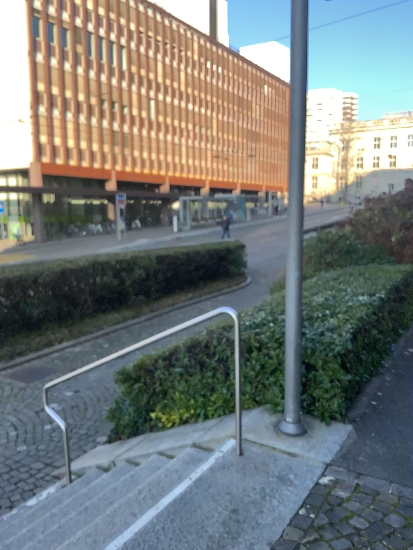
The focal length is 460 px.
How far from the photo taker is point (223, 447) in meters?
3.09

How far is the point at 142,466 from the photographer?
348 centimetres

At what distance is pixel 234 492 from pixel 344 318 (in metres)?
2.07

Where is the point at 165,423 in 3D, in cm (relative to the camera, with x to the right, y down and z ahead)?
(-37, 144, 433)

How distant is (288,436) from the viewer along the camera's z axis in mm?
3299

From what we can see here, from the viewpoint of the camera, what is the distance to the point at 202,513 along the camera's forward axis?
245 cm

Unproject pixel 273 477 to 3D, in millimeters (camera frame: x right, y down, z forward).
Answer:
(407, 1255, 2791)

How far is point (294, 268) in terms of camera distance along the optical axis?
10.8 ft

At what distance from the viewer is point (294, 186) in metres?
3.20

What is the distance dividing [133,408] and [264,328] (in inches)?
65.9

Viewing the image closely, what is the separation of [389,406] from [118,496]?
2221 millimetres

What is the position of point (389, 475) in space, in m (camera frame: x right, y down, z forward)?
(1.10, 1.24, 2.78)

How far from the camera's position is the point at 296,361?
3.35 meters

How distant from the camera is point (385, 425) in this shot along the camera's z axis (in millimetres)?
3420

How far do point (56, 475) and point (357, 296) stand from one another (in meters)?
3.50

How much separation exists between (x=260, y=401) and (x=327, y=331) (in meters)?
0.84

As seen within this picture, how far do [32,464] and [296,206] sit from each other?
140 inches

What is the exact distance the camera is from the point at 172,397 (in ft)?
14.1
